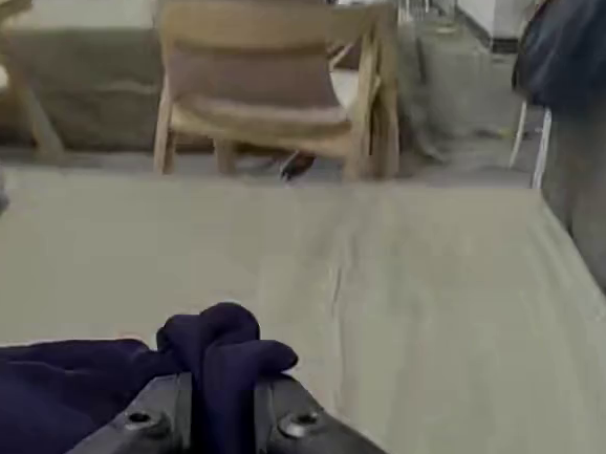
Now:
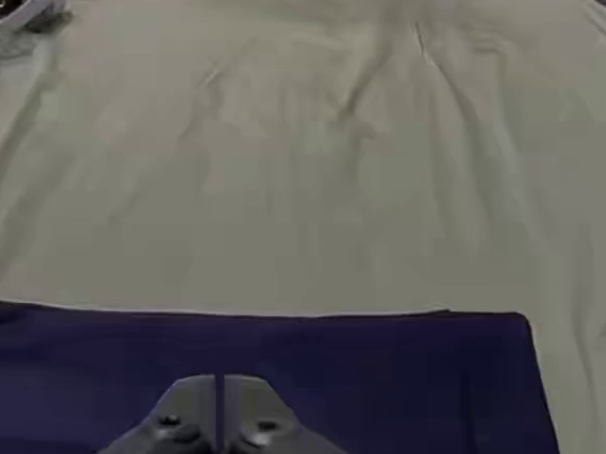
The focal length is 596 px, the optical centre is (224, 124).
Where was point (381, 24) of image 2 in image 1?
[302, 258]
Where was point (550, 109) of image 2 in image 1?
[445, 403]
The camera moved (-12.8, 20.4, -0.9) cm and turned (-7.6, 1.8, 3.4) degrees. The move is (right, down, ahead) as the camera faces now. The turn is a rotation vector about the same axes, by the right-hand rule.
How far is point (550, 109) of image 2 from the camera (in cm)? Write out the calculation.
In image 1: (445, 403)
Lens distortion: too large to triangulate
Depth by eye ≈ 56.2 cm
